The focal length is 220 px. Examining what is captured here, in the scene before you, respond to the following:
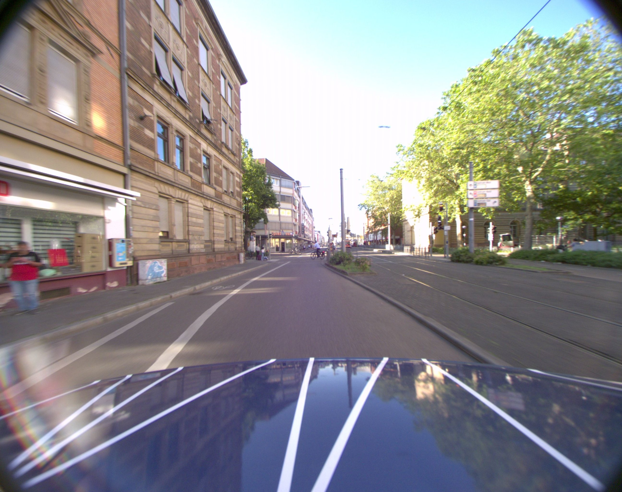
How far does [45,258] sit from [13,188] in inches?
97.9

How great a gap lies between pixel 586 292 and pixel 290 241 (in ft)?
145

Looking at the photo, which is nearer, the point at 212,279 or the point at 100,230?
the point at 100,230

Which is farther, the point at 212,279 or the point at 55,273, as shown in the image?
the point at 212,279

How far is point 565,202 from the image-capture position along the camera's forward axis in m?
23.2

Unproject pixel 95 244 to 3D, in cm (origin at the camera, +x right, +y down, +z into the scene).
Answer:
(-728, -14, 733)

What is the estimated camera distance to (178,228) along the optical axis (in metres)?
11.9

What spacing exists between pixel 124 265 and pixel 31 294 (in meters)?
2.95

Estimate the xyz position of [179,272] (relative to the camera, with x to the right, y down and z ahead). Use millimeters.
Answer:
(-6853, 1212, 11236)

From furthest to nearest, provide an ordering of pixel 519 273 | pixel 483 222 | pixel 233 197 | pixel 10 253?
pixel 483 222 → pixel 233 197 → pixel 519 273 → pixel 10 253

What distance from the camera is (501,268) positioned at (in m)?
11.1

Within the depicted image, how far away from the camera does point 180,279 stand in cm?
1083

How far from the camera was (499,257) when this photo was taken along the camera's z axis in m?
11.8

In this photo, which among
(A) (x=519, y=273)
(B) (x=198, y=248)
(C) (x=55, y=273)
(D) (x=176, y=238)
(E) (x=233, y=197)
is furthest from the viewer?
(E) (x=233, y=197)

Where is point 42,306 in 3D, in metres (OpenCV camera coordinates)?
(-7.48, 1.60, 6.06)

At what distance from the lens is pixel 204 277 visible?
11.6 m

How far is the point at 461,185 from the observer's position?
24.7m

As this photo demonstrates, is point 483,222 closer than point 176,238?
No

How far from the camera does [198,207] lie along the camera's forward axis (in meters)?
13.2

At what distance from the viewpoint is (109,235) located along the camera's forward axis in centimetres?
780

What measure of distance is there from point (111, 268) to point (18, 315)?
8.69 ft

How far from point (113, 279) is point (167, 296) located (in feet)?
7.67

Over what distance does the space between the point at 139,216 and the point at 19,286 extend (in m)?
4.61
